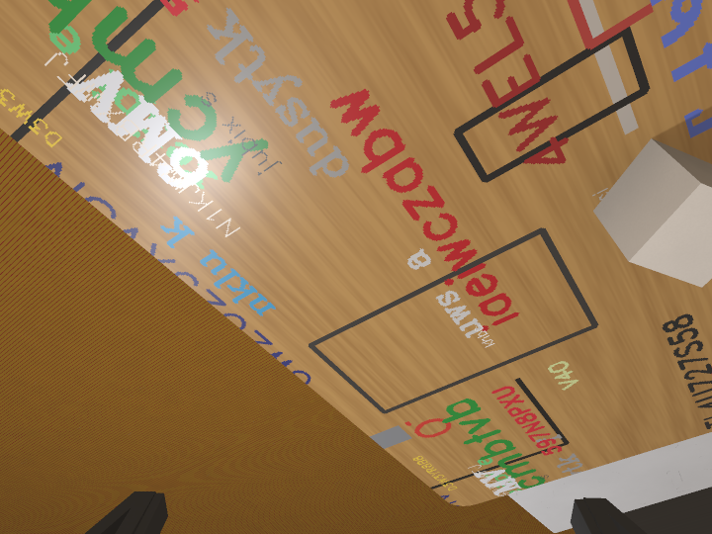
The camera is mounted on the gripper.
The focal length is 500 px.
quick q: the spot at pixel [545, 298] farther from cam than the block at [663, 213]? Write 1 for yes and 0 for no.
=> 1
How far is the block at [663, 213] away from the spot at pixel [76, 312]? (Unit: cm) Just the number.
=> 167.2
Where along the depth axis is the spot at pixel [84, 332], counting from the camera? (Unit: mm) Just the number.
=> 1590
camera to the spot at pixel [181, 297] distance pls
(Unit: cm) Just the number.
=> 149.5
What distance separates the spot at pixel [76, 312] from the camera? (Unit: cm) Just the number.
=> 153.5
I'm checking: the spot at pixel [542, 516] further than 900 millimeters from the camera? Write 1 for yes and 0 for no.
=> 0
